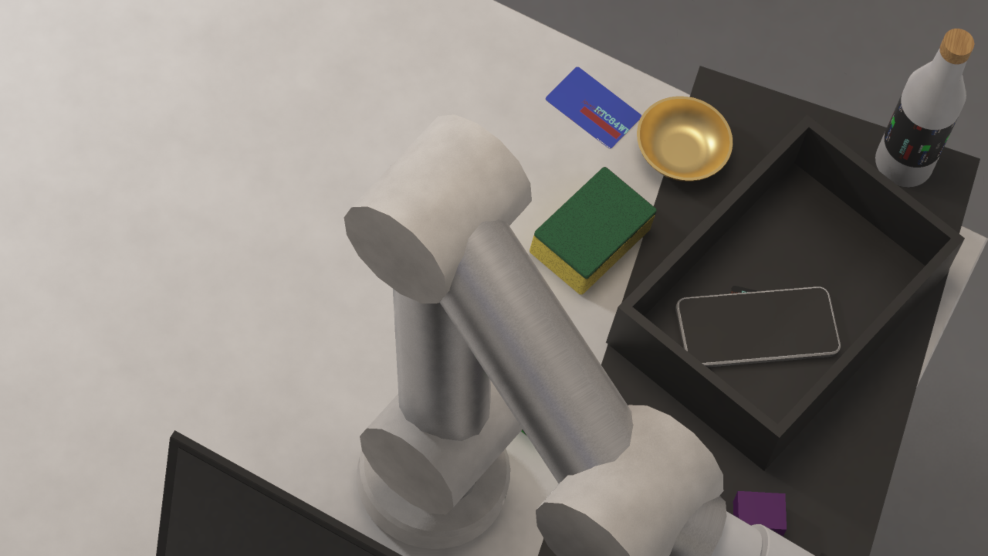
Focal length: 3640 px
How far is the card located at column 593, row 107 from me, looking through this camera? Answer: 12.1 feet
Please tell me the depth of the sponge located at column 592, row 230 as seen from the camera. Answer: 11.7 feet
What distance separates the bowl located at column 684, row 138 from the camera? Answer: 12.0 feet
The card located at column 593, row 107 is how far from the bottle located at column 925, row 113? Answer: 1.1 feet
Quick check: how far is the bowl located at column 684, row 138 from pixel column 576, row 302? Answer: 0.7 feet
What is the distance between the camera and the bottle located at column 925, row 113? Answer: 11.7 feet
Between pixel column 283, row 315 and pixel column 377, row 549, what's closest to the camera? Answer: Pixel column 377, row 549
